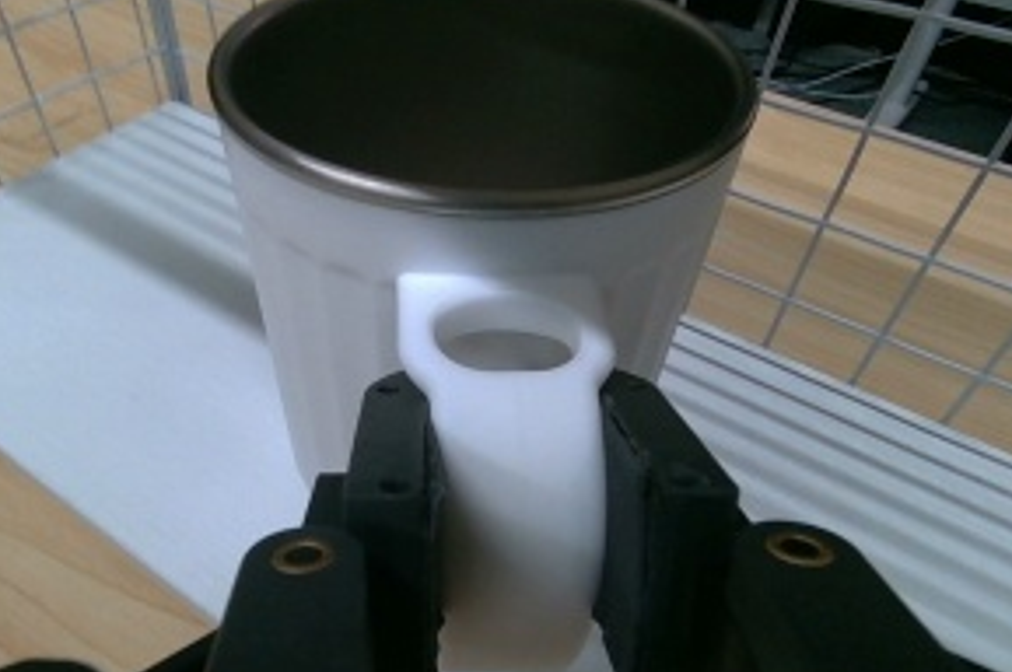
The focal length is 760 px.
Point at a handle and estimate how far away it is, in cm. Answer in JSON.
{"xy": [506, 341], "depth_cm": 9.5}
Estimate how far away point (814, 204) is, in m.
0.308
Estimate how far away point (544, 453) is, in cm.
7.9
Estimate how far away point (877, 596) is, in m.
0.060
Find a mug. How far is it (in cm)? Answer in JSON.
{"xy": [484, 117], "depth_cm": 17.2}
